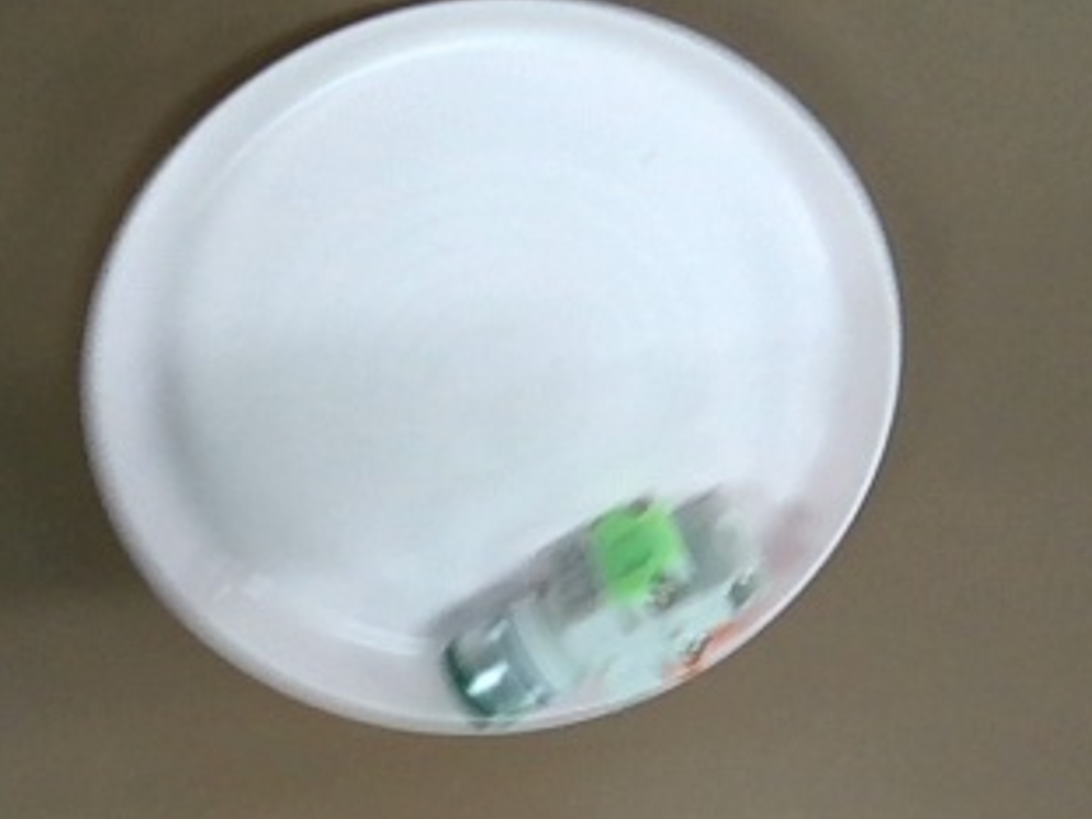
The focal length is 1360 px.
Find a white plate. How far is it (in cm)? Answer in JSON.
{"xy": [505, 267], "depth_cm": 30.7}
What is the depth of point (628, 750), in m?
0.400
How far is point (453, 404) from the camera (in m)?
0.325
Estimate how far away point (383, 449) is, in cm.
33.0
